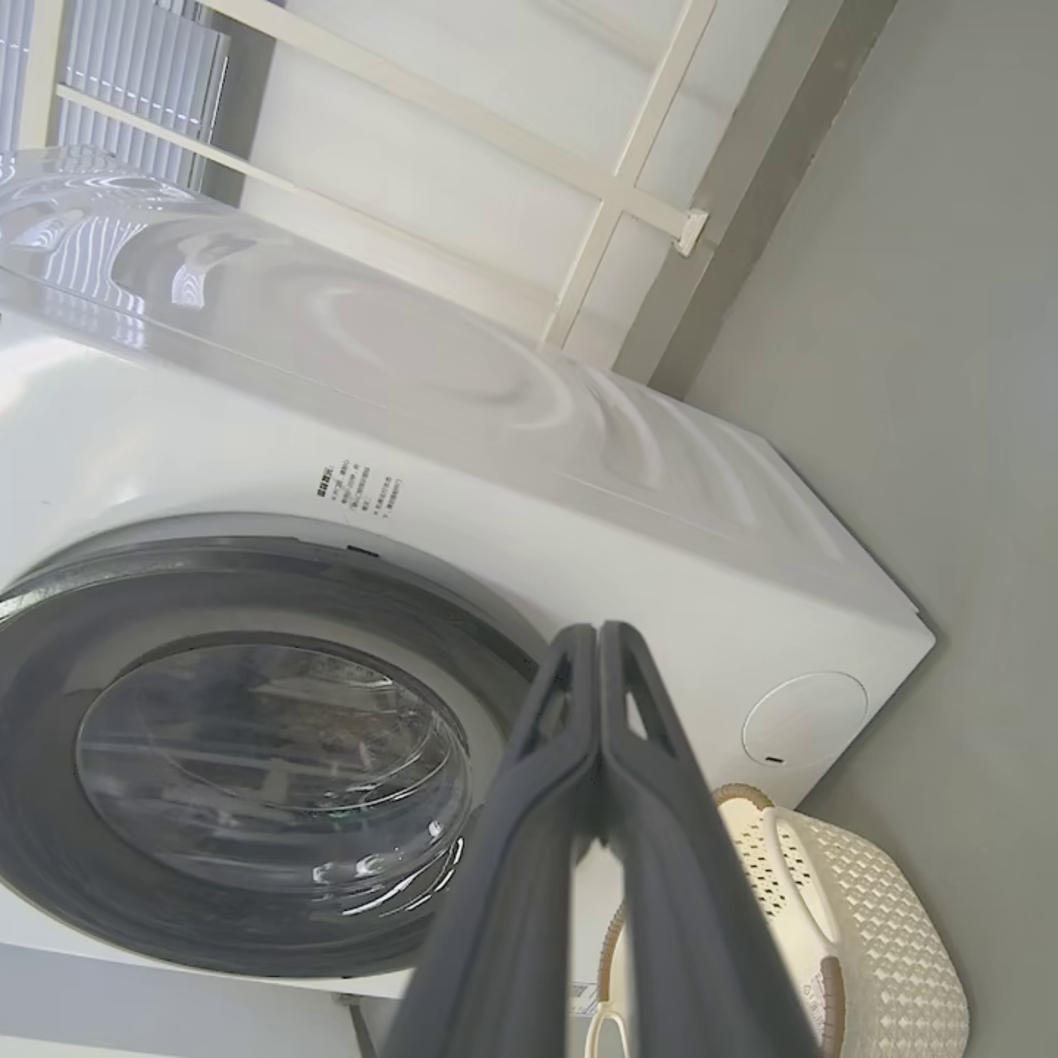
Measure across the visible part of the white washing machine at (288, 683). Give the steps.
Physical size: about 60.7 cm
Edges: (250, 975), (345, 261)
Apparent size = sqrt((345 - 250)^2 + (975 - 261)^2) = 720 px
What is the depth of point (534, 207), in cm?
107.8
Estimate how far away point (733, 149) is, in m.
1.11
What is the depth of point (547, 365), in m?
0.65
